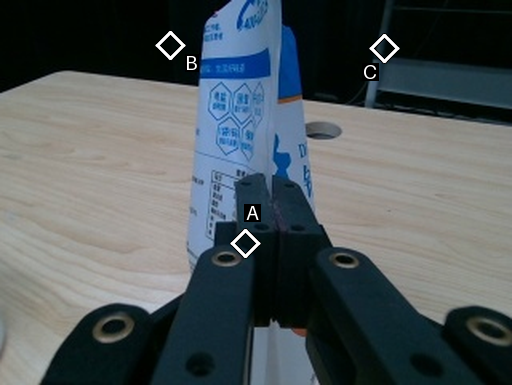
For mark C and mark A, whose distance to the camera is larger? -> I think mark C.
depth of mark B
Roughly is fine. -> It's about 5 feet away.
